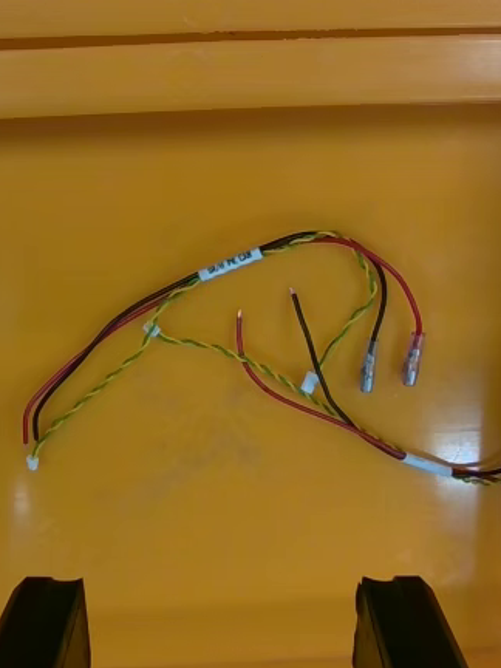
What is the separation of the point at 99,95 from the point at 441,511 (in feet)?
0.758

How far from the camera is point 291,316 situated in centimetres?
23.5

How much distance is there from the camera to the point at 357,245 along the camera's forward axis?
224 millimetres

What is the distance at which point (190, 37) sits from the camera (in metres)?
0.137

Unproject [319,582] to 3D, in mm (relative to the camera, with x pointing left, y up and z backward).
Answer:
(-32, -116, -293)

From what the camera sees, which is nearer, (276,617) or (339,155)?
(339,155)

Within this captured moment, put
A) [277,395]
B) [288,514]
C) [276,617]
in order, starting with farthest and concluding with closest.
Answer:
[276,617] → [288,514] → [277,395]

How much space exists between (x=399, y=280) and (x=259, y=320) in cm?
5.5

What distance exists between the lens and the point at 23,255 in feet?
0.708

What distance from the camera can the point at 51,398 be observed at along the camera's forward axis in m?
0.240

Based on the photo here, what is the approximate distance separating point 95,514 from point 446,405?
0.512 ft

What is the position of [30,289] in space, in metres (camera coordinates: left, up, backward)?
(0.081, 0.016, -0.221)

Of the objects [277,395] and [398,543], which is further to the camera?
[398,543]

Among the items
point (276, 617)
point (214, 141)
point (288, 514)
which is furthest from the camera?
point (276, 617)

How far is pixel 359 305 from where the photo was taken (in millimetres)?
235

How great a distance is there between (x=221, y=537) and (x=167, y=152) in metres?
0.169

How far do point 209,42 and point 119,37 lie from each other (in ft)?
0.068

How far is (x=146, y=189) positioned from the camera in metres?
0.210

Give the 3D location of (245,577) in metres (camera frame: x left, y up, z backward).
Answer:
(0.003, -0.112, -0.288)

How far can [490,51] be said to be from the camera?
0.468 ft

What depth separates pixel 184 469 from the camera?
10.24 inches

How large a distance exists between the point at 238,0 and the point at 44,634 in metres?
0.130

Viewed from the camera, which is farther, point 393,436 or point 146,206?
point 393,436
